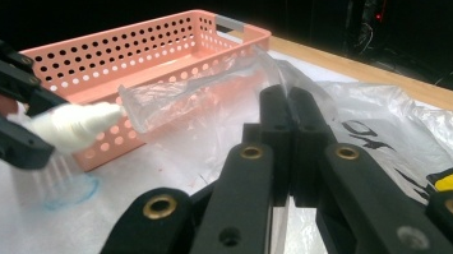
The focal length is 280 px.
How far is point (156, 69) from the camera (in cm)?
49.8
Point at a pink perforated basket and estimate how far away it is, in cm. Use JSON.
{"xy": [158, 50], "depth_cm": 50.1}
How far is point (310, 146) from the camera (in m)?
0.079
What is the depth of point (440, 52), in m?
1.578
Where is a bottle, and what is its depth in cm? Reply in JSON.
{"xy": [69, 127], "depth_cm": 16.5}
